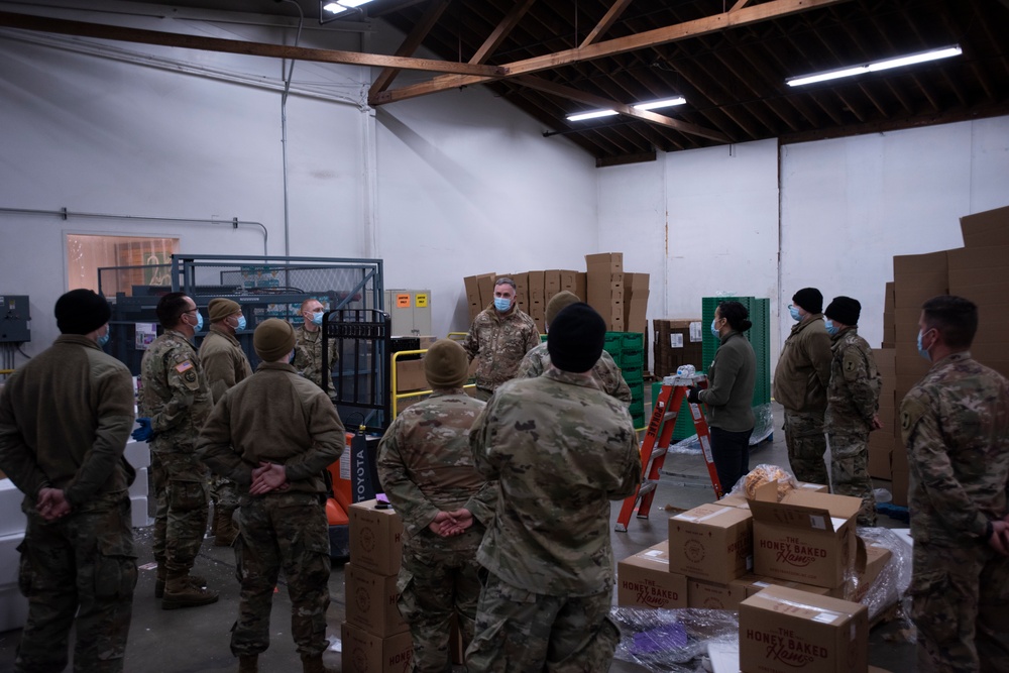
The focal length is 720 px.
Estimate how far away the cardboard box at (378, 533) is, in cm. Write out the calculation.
Edges: (375, 500), (375, 572)
Physical size ≈ 32.0 cm
Size in the image = 572 - 500 = 72 px
Depth = focal length * physical size / size in the image = 720 * 32.0 / 72 = 320.0 cm
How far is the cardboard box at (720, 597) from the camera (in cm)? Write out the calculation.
Edges: (687, 593), (746, 596)
Physical size ≈ 27.6 cm
Size in the image = sqrt((746 - 687)^2 + (596 - 593)^2) = 59 px
Depth = focal length * physical size / size in the image = 720 * 27.6 / 59 = 336.8 cm
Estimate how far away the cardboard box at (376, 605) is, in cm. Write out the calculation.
Edges: (347, 564), (407, 630)
Physical size ≈ 39.2 cm
Size in the image = sqrt((407 - 347)^2 + (630 - 564)^2) = 89 px
Depth = focal length * physical size / size in the image = 720 * 39.2 / 89 = 317.1 cm
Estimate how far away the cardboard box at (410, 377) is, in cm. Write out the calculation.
Edges: (412, 360), (412, 391)
Physical size ≈ 25.8 cm
Size in the image = 391 - 360 = 31 px
Depth = focal length * physical size / size in the image = 720 * 25.8 / 31 = 599.2 cm
